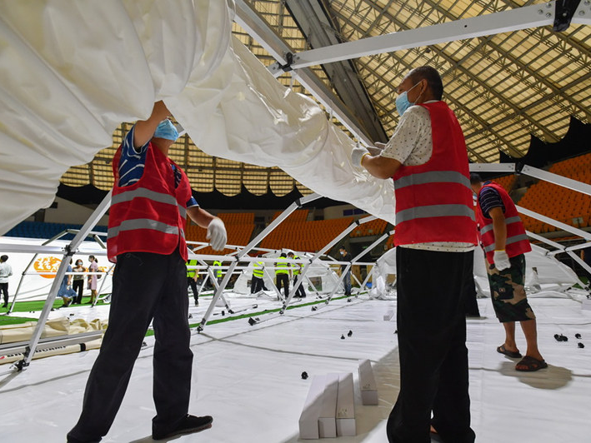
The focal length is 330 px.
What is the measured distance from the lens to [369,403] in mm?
1856

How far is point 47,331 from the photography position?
3.83 m

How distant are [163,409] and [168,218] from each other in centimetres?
90

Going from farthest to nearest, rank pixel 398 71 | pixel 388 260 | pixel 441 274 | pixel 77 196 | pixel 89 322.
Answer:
pixel 77 196 → pixel 398 71 → pixel 388 260 → pixel 89 322 → pixel 441 274

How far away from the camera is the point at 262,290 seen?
1130cm

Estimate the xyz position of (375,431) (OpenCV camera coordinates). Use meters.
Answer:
(0.37, 0.98, 1.53)

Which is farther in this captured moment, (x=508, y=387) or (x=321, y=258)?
(x=321, y=258)

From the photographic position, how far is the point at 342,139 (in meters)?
2.71

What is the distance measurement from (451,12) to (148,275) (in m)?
14.9

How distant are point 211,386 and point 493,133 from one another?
795 inches

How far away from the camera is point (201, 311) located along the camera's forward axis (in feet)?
23.0

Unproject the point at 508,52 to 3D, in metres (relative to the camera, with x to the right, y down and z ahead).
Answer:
(8.55, -6.75, 13.06)

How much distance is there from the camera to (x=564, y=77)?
43.8 feet

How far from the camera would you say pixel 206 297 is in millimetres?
10683

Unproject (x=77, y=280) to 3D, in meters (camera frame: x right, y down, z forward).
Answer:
(-6.38, 1.72, 9.93)

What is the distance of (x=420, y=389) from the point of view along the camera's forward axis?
132cm

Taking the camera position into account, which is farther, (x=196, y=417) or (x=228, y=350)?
(x=228, y=350)

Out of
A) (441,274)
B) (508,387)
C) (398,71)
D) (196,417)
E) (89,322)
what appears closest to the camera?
(441,274)

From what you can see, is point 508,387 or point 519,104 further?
point 519,104

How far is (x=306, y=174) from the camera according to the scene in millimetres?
2405

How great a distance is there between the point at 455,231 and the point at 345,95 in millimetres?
10929

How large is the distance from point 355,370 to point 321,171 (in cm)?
155

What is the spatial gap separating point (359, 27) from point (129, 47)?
16.0 metres
